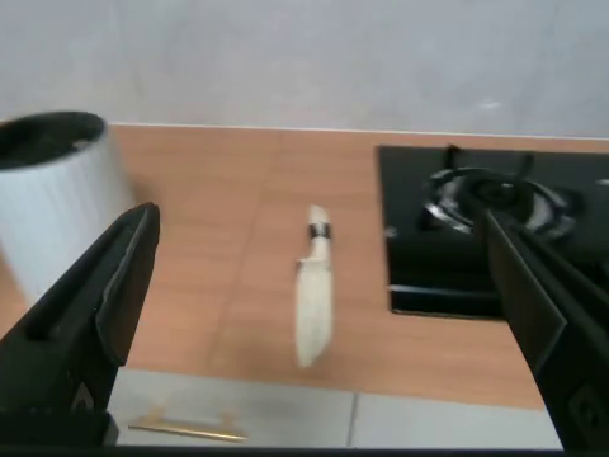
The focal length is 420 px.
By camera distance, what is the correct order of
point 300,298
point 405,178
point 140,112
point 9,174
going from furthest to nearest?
point 140,112, point 405,178, point 300,298, point 9,174

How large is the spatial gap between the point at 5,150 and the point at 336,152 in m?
0.472

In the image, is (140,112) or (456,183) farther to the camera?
(140,112)

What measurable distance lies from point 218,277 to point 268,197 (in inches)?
6.51

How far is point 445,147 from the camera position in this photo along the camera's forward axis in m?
0.724

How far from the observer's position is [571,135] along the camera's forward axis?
2.691 ft

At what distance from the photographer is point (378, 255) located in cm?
52.4

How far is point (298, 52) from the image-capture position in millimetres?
764

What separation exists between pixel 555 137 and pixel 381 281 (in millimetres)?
575

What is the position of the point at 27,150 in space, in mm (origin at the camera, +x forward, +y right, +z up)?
(416, -287, 81)

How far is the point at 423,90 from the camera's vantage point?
794 millimetres

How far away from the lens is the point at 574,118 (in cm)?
79.3

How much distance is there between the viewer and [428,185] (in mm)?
626

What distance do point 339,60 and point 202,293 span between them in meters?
0.515

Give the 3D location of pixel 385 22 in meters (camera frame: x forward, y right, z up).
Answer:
(0.715, 0.139, 0.355)

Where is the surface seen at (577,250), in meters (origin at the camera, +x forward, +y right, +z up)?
(0.525, 0.340, -0.028)

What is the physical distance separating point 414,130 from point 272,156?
316mm

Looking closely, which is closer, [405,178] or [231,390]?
[231,390]

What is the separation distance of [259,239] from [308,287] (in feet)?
0.378

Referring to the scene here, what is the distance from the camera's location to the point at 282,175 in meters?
0.662

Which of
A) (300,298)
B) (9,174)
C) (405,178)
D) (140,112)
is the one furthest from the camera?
(140,112)

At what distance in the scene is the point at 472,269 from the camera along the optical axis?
1.649ft

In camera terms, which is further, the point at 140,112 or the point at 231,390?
the point at 140,112
